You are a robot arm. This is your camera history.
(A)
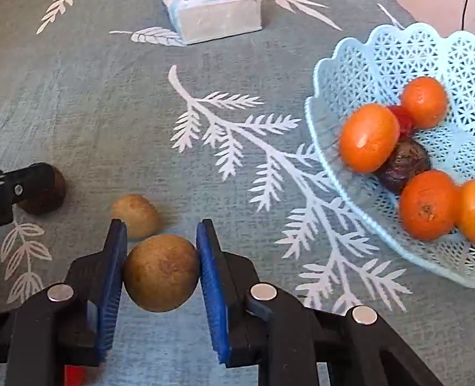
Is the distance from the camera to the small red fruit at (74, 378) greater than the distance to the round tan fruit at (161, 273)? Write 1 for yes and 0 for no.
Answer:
1
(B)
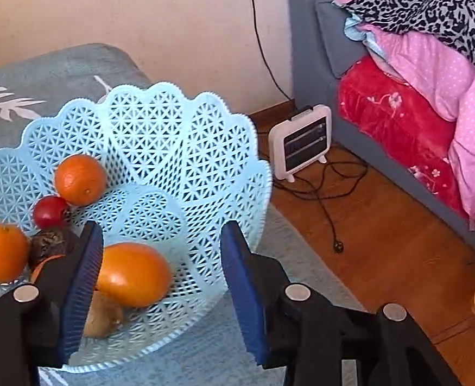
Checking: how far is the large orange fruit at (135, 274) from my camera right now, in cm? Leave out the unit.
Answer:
16.3
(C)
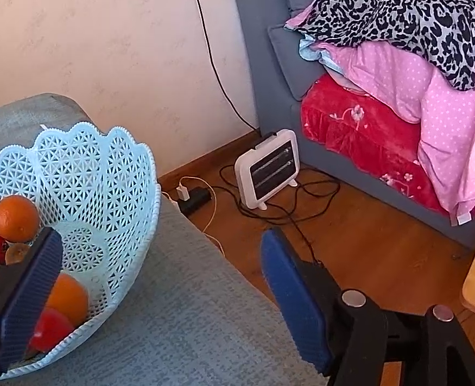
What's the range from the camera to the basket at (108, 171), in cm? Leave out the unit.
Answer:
23.5
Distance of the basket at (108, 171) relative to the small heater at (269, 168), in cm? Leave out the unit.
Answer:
110.6
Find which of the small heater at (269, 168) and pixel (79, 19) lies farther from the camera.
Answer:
small heater at (269, 168)
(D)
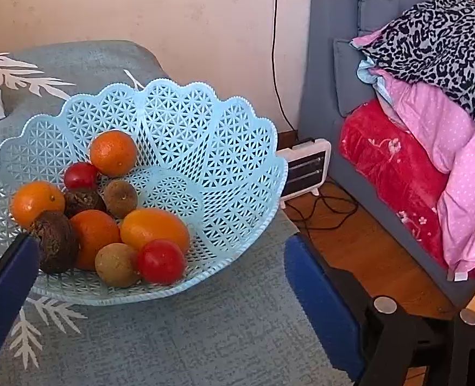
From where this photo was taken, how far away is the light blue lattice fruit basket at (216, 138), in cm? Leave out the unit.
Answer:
27.3
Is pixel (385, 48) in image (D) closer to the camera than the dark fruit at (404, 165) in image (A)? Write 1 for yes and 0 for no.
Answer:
0
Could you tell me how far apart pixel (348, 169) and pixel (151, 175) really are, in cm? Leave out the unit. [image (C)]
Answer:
124.2
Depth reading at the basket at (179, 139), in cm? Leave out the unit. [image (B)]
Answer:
24.1
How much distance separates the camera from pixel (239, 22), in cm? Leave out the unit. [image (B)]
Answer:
125.8
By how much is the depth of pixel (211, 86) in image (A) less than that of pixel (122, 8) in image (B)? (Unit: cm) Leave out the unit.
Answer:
70.7
